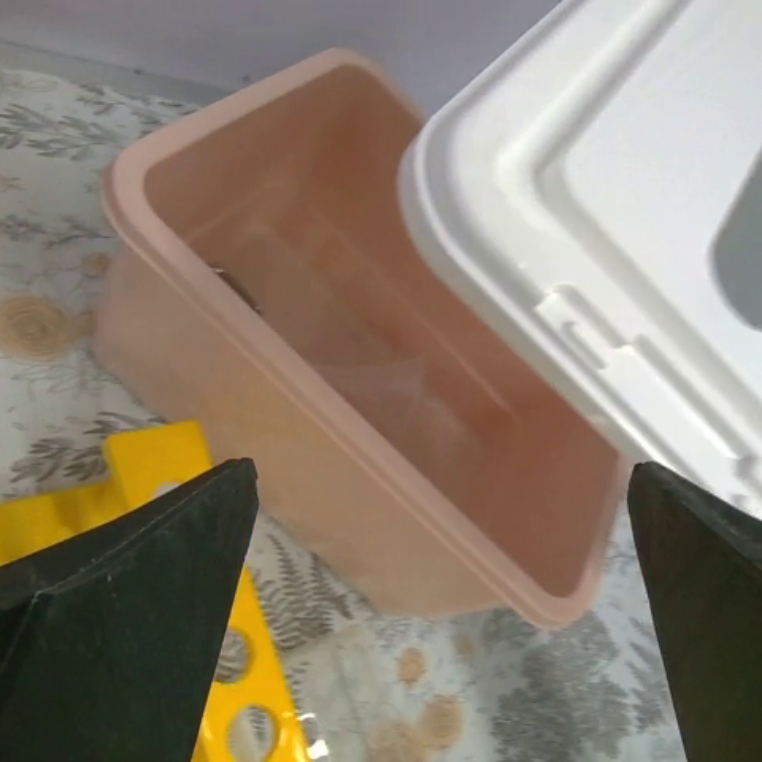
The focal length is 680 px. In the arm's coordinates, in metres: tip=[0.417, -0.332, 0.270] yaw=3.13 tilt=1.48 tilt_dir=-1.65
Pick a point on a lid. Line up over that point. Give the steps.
Lid: at (686, 197)
Where the gripper would land: (92, 663)
Offset right in the picture ≈ 0.069 m
Offset up in the picture ≈ 0.108 m
Picture right, in the arm's axes = (cos(yaw), sin(yaw)) = (cos(3.13), sin(3.13)) = (-1.000, 0.012)
Picture up, in the arm's axes = (-sin(yaw), cos(yaw)) = (-0.012, -1.000)
Move = offset right × picture right + offset up × picture up = 0.069 × (-1.000, 0.012) + 0.108 × (-0.012, -1.000) = (-0.070, -0.107) m
New position = tip + move = (0.417, -0.332) + (-0.070, -0.107) = (0.347, -0.439) m
Distance to move = √((-0.070)² + (-0.107)²) = 0.128 m
Lined up before the move (within 0.02 m)? 0.128 ≥ 0.02, so no
